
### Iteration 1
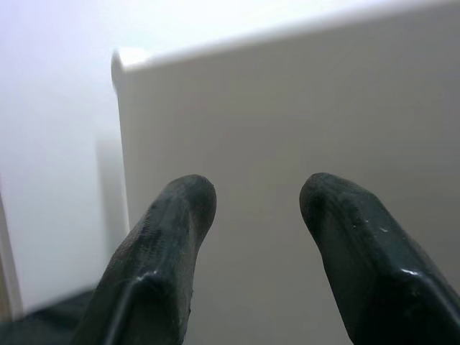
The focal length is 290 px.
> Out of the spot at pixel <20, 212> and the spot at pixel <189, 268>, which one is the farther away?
spot at pixel <20, 212>
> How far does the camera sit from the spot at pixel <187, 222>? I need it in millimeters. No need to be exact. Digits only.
69
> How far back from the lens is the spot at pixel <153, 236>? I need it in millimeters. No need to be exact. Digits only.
62
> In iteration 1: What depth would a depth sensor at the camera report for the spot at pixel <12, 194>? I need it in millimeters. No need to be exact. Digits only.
498
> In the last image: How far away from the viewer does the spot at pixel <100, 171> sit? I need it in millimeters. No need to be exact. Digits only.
589

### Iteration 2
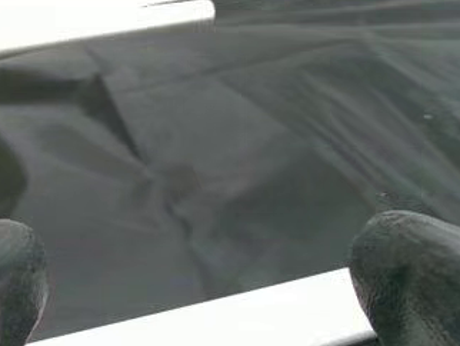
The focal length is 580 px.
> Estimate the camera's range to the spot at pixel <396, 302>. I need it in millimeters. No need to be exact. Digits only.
91
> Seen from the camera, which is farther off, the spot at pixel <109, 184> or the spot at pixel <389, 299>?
spot at pixel <109, 184>
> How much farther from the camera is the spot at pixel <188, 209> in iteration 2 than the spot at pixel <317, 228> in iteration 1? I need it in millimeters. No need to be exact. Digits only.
252
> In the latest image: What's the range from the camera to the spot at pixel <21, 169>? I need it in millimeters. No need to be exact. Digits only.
385
